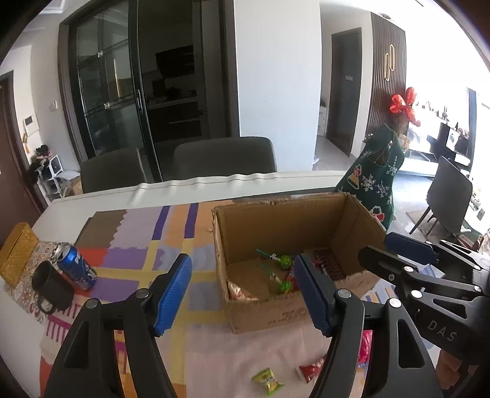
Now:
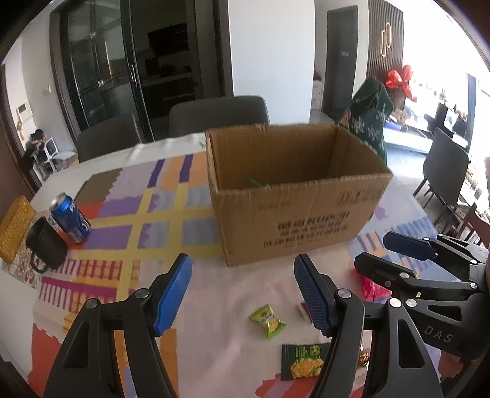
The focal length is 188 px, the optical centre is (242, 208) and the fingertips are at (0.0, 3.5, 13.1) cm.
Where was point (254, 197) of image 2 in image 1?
[262, 305]
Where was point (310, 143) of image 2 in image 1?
[319, 215]
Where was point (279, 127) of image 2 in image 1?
[288, 200]
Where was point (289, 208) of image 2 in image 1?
[294, 305]
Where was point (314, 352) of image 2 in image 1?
out of view
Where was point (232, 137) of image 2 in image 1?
[239, 213]
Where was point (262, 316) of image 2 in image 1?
[264, 378]
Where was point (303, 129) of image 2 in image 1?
[312, 201]
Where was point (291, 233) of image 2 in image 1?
[294, 314]
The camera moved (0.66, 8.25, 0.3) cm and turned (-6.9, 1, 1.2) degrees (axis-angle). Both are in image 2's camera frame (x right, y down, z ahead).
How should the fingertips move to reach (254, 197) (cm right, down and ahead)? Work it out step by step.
Match in image 1: (262, 305)
Lens distortion: too large to triangulate
Depth ≈ 17.2 cm
Right of the camera = (x - centre x) × depth / focal length = (254 - 242) × 17.2 / 188 = 1.1 cm
Down from the camera = (y - centre y) × depth / focal length = (197 - 208) × 17.2 / 188 = -1.0 cm
From the fingertips = (right, down, depth) - fingertips = (1.1, -1.0, 17.2) - (0.0, 3.5, 13.1) = (1.1, -4.5, 4.1) cm
Is that point where the fingertips would close? no
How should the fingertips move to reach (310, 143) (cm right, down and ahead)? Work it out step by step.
Match in image 1: (319, 215)
Lens distortion: too large to triangulate
Depth ≈ 29.9 cm
Right of the camera ≈ 11.8 cm
Down from the camera ≈ -11.2 cm
From the fingertips = (right, down, depth) - fingertips = (11.8, -11.2, 29.9) - (0.0, 3.5, 13.1) = (11.8, -14.7, 16.8) cm
Is that point where the fingertips would close? no
